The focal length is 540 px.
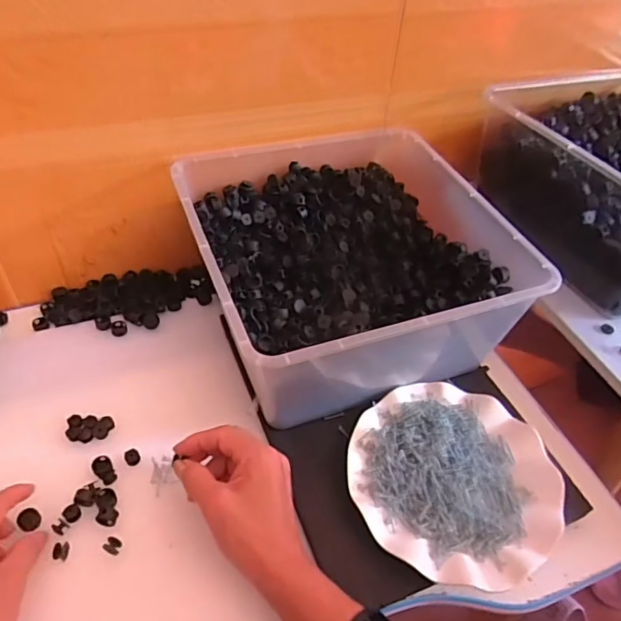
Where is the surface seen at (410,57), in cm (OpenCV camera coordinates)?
(11.4, -28.8, 61.4)

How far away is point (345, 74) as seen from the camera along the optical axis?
591 millimetres

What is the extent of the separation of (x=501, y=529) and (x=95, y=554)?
0.331 meters

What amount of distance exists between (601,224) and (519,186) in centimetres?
12.0

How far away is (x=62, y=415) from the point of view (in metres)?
0.515

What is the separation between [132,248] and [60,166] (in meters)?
0.127

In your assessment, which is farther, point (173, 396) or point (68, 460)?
point (173, 396)

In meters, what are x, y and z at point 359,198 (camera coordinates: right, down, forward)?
(0.058, -0.134, 0.643)

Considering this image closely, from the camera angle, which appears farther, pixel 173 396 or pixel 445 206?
pixel 445 206

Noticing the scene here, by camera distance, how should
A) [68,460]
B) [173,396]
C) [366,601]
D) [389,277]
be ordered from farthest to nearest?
1. [389,277]
2. [173,396]
3. [68,460]
4. [366,601]

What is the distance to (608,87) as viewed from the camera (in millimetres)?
763

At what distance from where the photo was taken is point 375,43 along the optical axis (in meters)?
0.582

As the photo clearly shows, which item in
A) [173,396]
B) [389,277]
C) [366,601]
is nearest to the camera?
[366,601]

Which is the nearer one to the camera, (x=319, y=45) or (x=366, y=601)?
(x=366, y=601)

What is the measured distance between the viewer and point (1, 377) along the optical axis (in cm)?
54.3

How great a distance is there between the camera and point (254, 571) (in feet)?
1.287

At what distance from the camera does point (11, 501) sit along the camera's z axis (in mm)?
419

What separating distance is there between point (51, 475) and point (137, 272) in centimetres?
27.1

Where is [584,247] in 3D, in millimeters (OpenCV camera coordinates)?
(301, -69, 589)

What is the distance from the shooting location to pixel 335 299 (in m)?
0.569

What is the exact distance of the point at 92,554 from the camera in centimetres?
43.2

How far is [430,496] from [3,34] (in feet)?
1.723

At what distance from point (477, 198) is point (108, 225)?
406mm
